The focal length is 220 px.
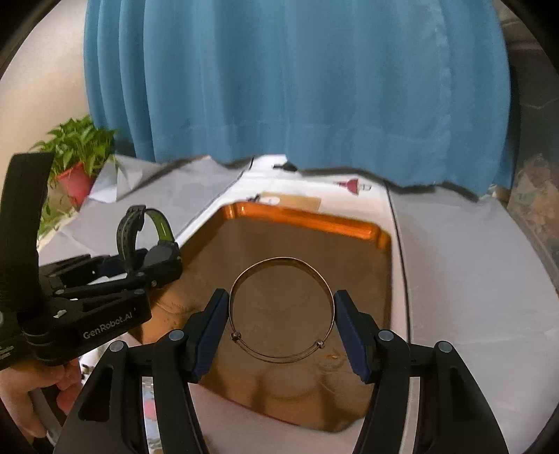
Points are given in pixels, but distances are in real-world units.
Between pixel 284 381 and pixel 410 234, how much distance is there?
26.0 centimetres

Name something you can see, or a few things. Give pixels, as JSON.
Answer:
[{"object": "thin silver bangle", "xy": [281, 308]}]

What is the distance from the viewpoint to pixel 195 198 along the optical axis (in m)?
0.411

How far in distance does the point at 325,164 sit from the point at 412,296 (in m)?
0.306

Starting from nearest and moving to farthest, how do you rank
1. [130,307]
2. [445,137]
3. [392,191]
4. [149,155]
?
[130,307] < [445,137] < [392,191] < [149,155]

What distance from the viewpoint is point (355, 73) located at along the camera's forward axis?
11.25 inches

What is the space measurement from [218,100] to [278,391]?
517 millimetres

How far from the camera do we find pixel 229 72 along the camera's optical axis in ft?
1.195

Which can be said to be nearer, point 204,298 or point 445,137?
point 204,298

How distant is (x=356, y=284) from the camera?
0.720 ft

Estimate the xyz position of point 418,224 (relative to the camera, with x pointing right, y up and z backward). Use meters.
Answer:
(0.220, 0.018, -0.293)

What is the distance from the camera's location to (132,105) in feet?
1.430

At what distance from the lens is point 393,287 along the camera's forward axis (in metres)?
0.207

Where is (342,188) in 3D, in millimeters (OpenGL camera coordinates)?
(123, 93, -401)

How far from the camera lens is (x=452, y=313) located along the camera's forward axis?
0.165m

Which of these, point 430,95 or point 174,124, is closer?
point 430,95

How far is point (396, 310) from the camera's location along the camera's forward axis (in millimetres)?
185

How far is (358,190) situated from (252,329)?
0.321m
